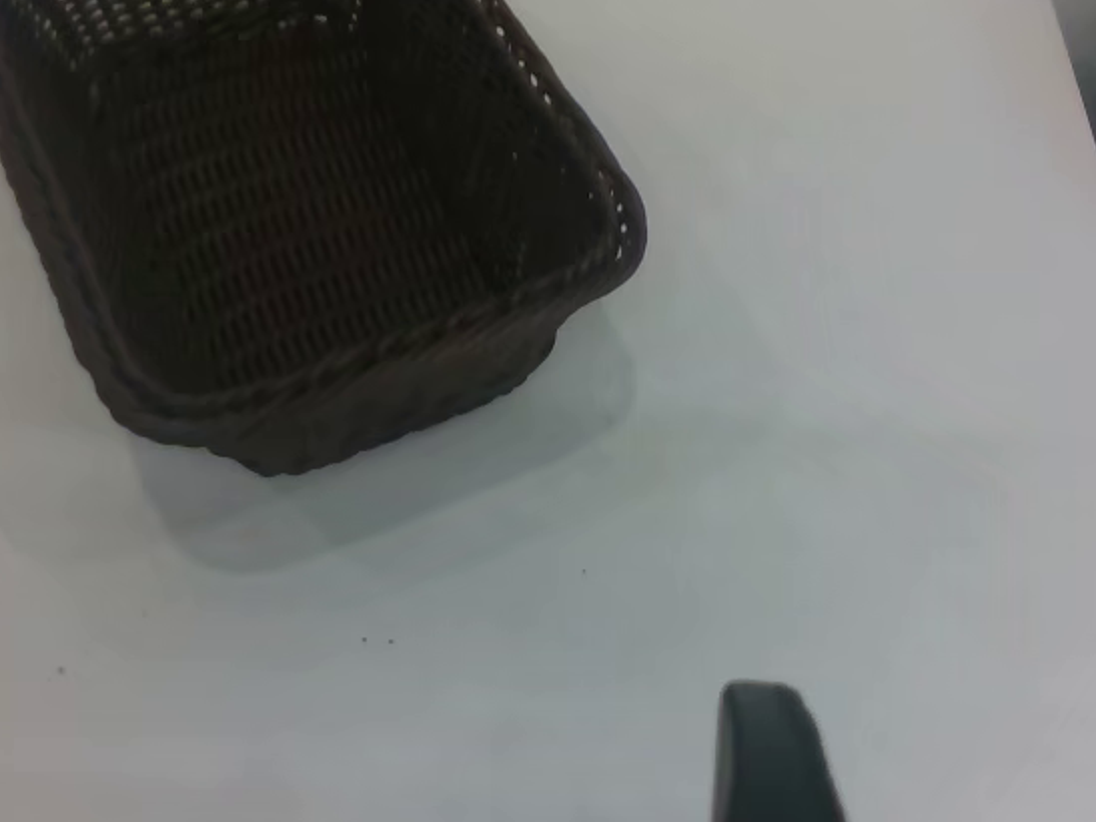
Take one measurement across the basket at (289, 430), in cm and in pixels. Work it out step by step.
Actual size: about 19.5 cm
Edges: (40, 259), (544, 56)
Size in pixels = sqrt((544 - 40)^2 + (259 - 56)^2) = 543 px
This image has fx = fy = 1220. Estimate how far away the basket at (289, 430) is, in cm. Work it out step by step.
Depth = focal length * actual size / size in pixels = 1220 * 19.5 / 543 = 43.8 cm
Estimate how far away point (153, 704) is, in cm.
43.5
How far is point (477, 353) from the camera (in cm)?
43.1
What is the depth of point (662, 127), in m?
0.598
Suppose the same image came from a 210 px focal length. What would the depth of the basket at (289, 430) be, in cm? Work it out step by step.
Depth = focal length * actual size / size in pixels = 210 * 19.5 / 543 = 7.5 cm
